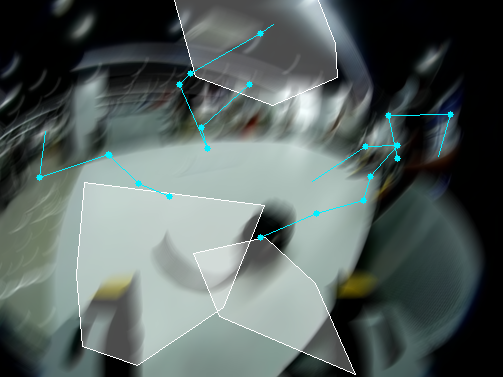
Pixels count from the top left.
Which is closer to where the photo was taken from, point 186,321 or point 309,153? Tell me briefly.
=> In the comparison between point 186,321 and point 309,153, the closer to the camera is point 186,321.
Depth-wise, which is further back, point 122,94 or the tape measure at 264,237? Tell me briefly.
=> Of point 122,94 and the tape measure at 264,237, the one sitting further away is point 122,94.
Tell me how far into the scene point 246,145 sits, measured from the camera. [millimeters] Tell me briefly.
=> From where the picture was taken, point 246,145 is about 1002 millimeters away.
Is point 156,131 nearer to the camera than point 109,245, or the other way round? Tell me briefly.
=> Of the two, point 109,245 and point 156,131, the one nearest the camera is point 109,245.
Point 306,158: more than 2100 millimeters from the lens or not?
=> Nope.
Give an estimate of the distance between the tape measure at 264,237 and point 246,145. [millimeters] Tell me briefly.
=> A string stretched from the tape measure at 264,237 to point 246,145 would measure 855 millimeters.
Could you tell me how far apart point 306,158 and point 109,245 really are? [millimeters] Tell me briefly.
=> From point 306,158 to point 109,245 it is 947 millimeters.
